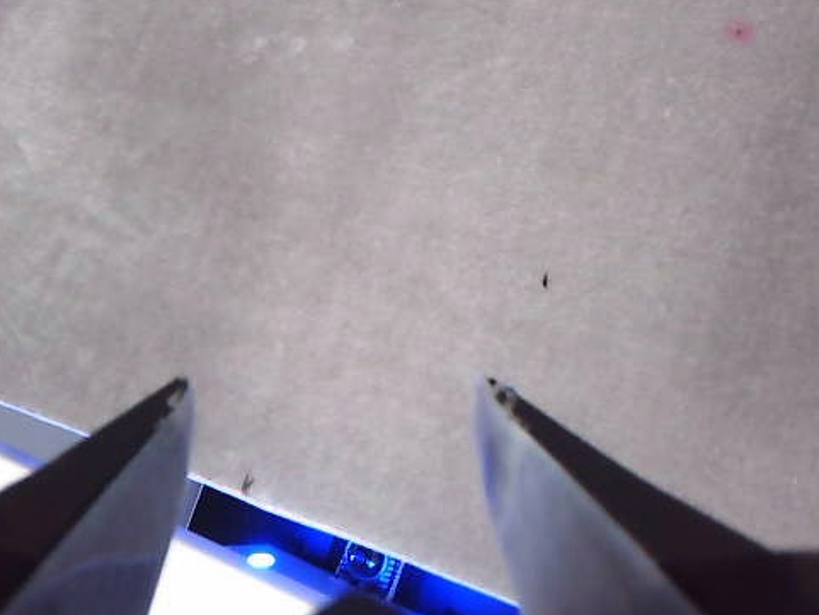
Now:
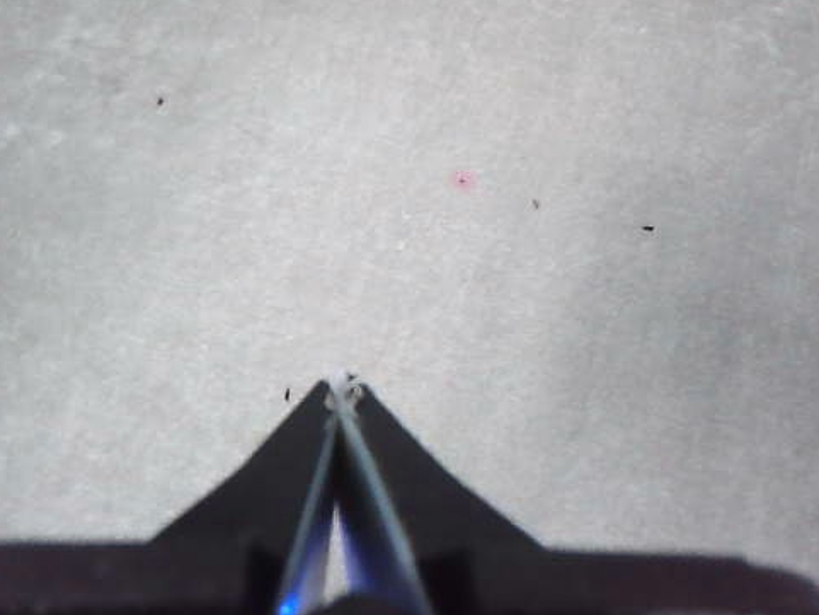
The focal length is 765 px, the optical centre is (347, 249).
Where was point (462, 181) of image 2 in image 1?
[739, 32]
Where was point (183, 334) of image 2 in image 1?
[434, 225]
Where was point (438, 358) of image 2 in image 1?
[718, 235]
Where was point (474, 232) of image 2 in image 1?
[757, 90]
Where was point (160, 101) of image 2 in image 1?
out of view
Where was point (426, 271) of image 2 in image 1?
[699, 140]
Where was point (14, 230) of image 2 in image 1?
[270, 138]
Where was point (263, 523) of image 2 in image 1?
on the gripper
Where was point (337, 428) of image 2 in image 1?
on the gripper
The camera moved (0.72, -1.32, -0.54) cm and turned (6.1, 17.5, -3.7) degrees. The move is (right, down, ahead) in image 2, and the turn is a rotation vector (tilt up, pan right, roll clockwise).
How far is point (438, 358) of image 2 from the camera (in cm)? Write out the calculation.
In image 1: (718, 235)
Lens distortion: small
Without the rotation = (718, 235) rotated by (-6.1, -17.5, 3.7) degrees = (458, 330)
Parallax in y = 330 - 358 = -28 px
Pixels from centre = 330 - 249 = 81 px
Depth = (focal length × move down - pixels from centre × move ahead) / parallax = (765 × (-1.32) - 81 × (-0.54)) / (-28) = (-1009.8 - (-43.74)) / (-28) = -966.06 / (-28) = 34.5 cm
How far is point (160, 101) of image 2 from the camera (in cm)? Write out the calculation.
In image 1: out of view, so can't triangulate
Depth by eye ≈ 39.2 cm
